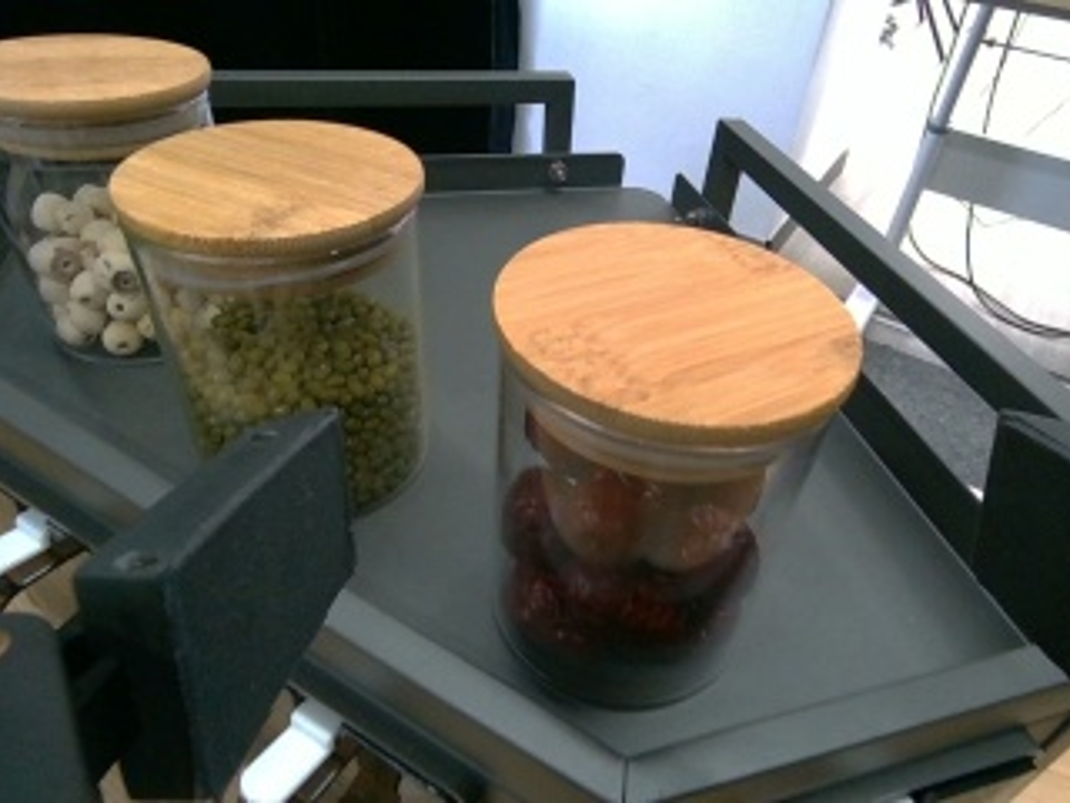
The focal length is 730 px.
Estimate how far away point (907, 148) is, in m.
2.516
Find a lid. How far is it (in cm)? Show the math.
Location: (673, 332)
Endpoints: (497, 299), (857, 372)
Span in pixels = √((857 - 497)² + (372 - 299)²) = 367 px
Physical span ≈ 6.3 cm
Depth = focal length × physical span / span in pixels = 730 × 6.3 / 367 = 12.5 cm
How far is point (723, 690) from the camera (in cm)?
17.2
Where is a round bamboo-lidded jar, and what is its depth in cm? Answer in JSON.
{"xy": [65, 98], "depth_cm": 18.6}
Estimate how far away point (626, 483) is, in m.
0.123
